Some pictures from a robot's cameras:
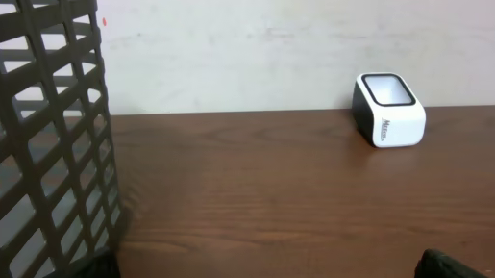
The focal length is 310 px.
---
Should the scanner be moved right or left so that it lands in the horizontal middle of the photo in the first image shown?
left

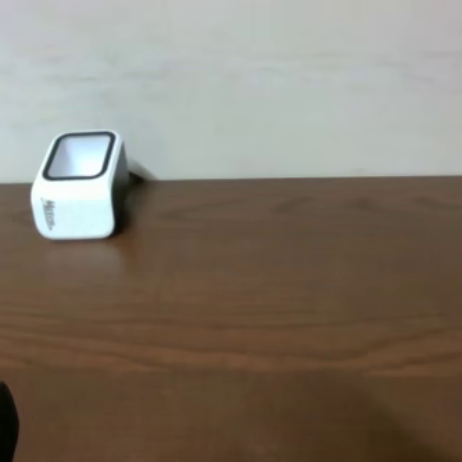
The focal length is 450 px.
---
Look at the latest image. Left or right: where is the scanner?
left

